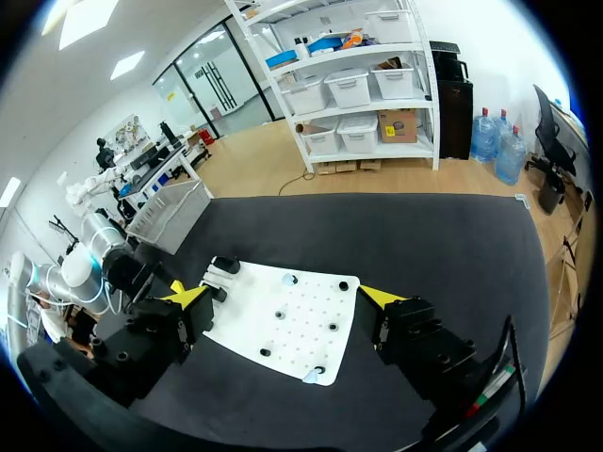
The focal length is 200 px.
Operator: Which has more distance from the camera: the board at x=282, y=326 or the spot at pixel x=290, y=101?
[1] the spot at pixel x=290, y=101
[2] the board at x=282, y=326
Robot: [1]
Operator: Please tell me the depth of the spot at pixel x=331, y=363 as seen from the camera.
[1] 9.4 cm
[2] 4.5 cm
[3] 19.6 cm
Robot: [3]
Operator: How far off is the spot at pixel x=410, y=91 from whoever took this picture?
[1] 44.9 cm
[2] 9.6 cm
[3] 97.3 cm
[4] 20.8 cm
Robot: [3]
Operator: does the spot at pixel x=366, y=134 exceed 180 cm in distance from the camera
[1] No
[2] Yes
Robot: [1]
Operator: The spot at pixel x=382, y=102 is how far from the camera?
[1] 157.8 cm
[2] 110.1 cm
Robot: [2]
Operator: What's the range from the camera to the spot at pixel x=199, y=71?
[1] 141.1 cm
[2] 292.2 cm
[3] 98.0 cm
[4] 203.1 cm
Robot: [2]
